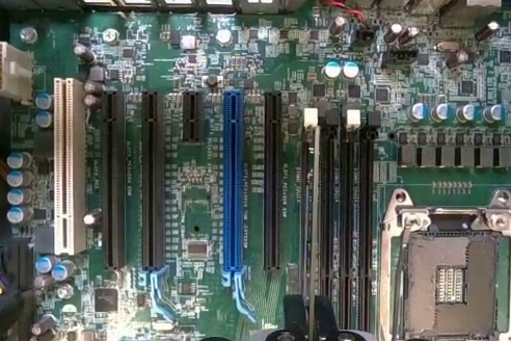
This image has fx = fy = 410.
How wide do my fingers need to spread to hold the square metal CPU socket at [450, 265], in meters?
0.048 meters
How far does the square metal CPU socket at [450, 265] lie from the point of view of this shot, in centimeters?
21.6 centimeters
